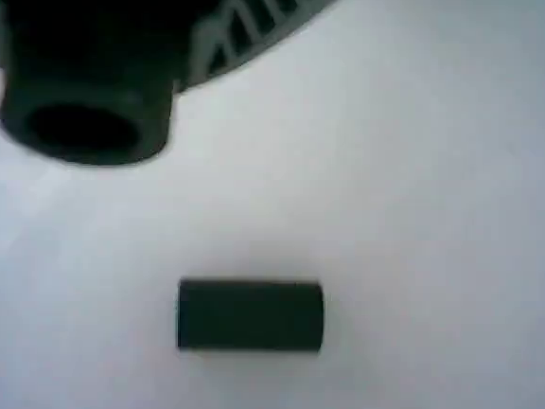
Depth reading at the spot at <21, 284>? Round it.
roughly 9 inches
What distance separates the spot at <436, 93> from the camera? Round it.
roughly 11 inches
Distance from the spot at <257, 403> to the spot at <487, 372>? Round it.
roughly 6 inches
